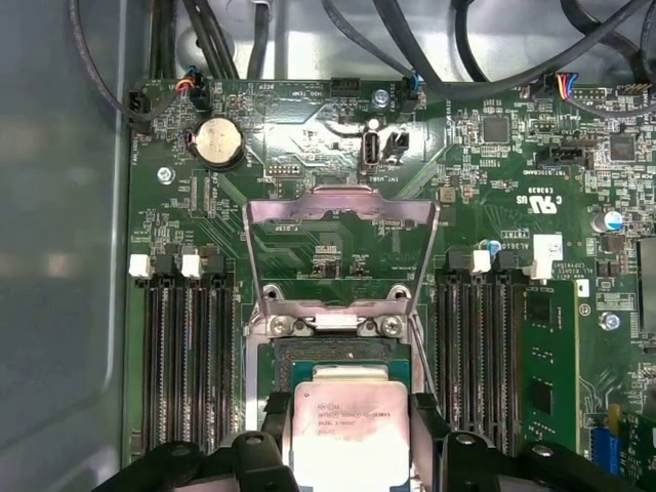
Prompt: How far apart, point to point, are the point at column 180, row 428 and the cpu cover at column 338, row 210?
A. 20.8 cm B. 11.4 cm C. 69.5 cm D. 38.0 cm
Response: B

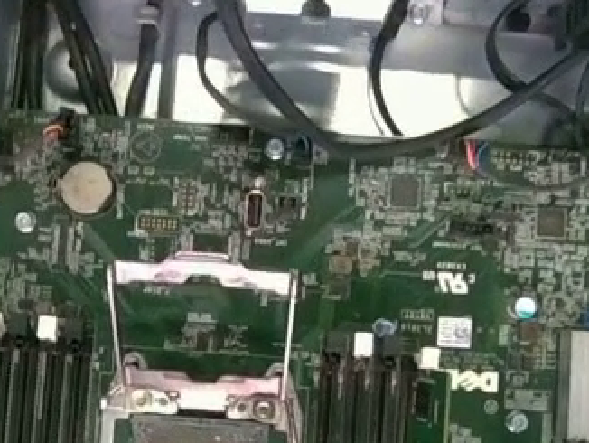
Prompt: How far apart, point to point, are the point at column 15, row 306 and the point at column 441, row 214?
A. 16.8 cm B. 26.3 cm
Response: A

